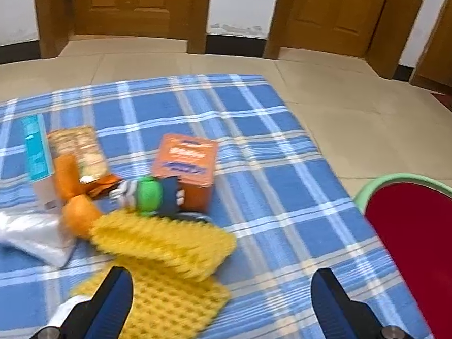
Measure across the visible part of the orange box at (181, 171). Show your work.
Actual size ≈ 4.5 cm
Opposite edges: (152, 168), (213, 176)
Size in the image = √((213 − 152)² + (176 − 168)²) = 62 px
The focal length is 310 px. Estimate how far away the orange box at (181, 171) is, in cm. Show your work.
Distance from the camera = focal length × actual size / size in the image = 310 × 4.5 / 62 = 22.5 cm
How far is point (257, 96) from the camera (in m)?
0.39
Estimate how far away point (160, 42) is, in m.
1.75
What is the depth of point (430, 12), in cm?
151.6
